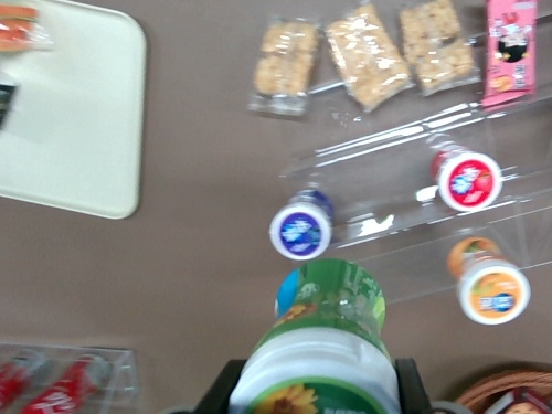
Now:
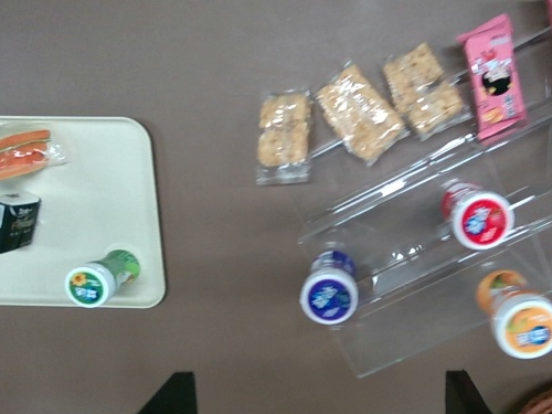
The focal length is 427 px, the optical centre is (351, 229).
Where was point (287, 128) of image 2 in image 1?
[290, 57]
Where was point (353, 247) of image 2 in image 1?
[335, 192]
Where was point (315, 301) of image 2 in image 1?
[285, 233]
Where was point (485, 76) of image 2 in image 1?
[502, 40]
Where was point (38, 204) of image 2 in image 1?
[15, 89]
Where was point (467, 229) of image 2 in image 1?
[453, 187]
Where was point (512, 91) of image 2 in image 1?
[526, 61]
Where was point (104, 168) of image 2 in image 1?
[91, 64]
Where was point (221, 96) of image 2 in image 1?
[227, 11]
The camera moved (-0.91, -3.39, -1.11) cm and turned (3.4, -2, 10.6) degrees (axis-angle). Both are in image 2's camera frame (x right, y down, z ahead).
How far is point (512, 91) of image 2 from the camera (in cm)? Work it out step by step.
In image 1: (526, 61)
Lens distortion: small
Corrected for the turn = (526, 61) rotated by (-3.4, 2, -10.6) degrees = (508, 57)
Disparity in y = 57 - 91 = -34 px
Pixels from centre = 57 - 229 = -172 px
Depth = (focal length * move down - pixels from centre * move ahead) / disparity = (427 * (-3.39) - (-172) * (-1.11)) / (-34) = (-1447.53 - 190.92) / (-34) = -1638.45 / (-34) = 48.2 cm
